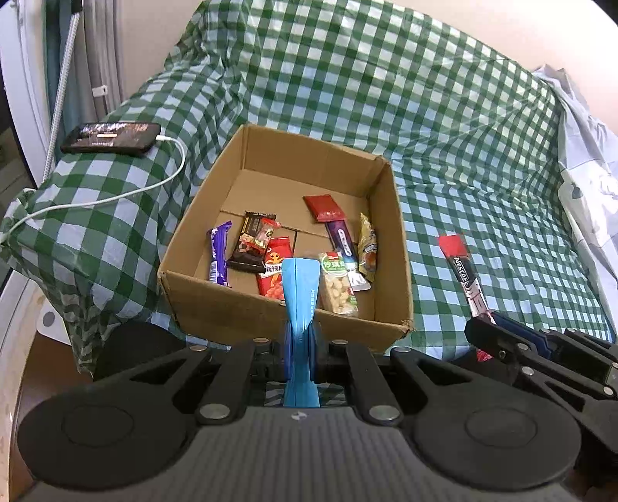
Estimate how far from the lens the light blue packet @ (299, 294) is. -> 16.0 cm
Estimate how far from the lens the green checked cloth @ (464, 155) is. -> 75.0 cm
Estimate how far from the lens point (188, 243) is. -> 34.6 cm
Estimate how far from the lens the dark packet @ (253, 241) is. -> 41.5 cm
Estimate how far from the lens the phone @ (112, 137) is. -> 32.9 cm
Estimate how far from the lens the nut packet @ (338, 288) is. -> 39.0 cm
